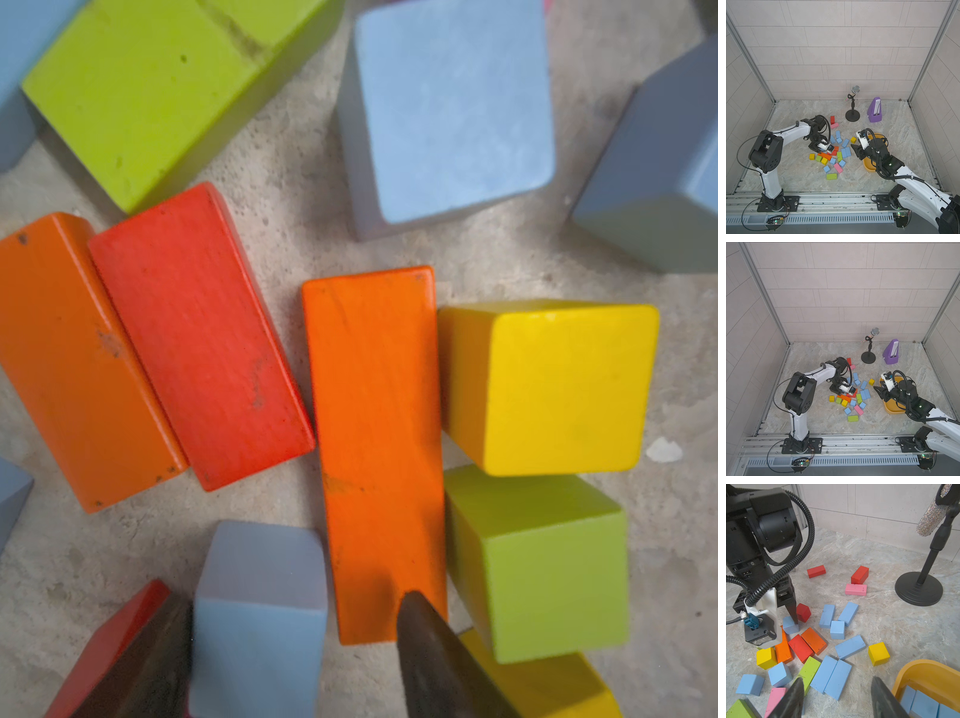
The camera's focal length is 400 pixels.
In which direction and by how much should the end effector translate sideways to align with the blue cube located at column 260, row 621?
Left by 9 mm

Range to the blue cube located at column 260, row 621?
87 mm

